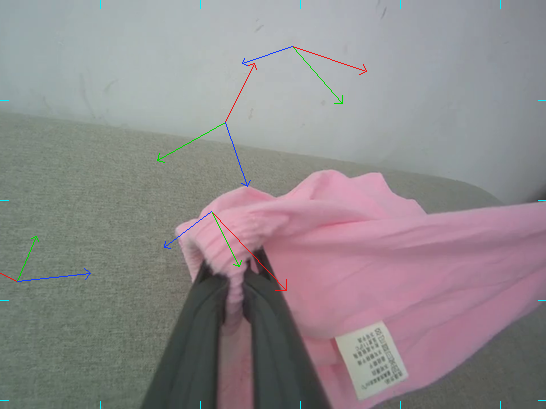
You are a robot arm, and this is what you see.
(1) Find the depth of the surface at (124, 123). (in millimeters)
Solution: 425
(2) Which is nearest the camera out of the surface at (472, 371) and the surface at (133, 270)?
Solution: surface at (133, 270)
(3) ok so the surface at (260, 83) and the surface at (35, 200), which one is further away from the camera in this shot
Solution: surface at (260, 83)
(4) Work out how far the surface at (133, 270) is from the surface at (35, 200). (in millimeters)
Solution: 99
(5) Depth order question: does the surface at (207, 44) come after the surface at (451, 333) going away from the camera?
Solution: Yes
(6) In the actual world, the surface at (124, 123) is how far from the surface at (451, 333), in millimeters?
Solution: 475
